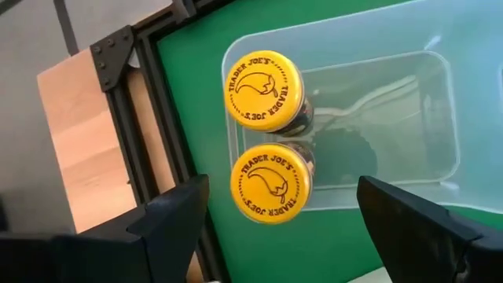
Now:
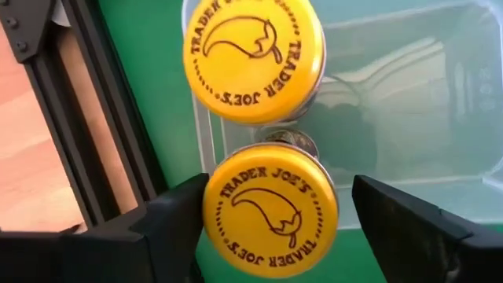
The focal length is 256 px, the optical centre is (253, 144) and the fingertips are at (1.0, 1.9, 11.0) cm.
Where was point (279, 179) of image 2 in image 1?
[275, 161]
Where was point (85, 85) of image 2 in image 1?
[144, 108]
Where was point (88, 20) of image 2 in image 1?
[153, 64]
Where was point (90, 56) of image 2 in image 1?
[152, 88]
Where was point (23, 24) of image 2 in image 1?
[109, 66]
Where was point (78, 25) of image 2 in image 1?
[145, 67]
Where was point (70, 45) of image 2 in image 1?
[136, 80]
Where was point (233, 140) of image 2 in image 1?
[251, 141]
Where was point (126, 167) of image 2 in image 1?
[172, 166]
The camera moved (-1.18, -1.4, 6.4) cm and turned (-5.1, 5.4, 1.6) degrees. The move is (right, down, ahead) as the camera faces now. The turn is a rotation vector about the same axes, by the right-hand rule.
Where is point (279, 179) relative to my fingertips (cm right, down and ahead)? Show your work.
In image 1: (275, 161)
Lens distortion: small
Corrected for the turn = (275, 161) rotated by (5.1, -5.4, -1.6) degrees = (251, 138)
Shift in y = 138 - 179 = -41 px
Pixels from centre = 138 - 144 = -6 px
Depth = (focal length * move down - pixels from centre * move ahead) / shift = (256 * (-1.4) - (-6) * 6.4) / (-41) = (-358.4 - (-38.4)) / (-41) = -320 / (-41) = 7.8 cm
Right of the camera = (x - centre x) * depth / focal length = (279 - 253) * 7.8 / 256 = 0.8 cm
Down from the camera = (y - centre y) * depth / focal length = (179 - 144) * 7.8 / 256 = 1.1 cm
From the fingertips = (right, down, depth) - fingertips = (0.8, 1.1, 7.8) - (1.0, 1.9, 11.0) = (-0.2, -0.8, -3.2) cm
Would closing now pinch that exact spot? no
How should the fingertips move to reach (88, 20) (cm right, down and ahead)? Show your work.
In image 1: (153, 64)
Lens distortion: small
Corrected for the turn = (153, 64) rotated by (5.1, -5.4, -1.6) degrees = (117, 37)
Shift in x = 117 - 88 = 29 px
Pixels from centre = 117 - 253 = -136 px
Depth = (focal length * move right - pixels from centre * move ahead) / shift = (256 * (-1.18) - (-136) * 6.4) / 29 = (-302.08 - (-870.4)) / 29 = 568.32 / 29 = 19.6 cm
Right of the camera: about -12.9 cm
Down from the camera: about -9.6 cm
From the fingertips = (right, down, depth) - fingertips = (-12.9, -9.6, 19.6) - (1.0, 1.9, 11.0) = (-13.9, -11.5, 8.6) cm
Would closing now pinch that exact spot? no
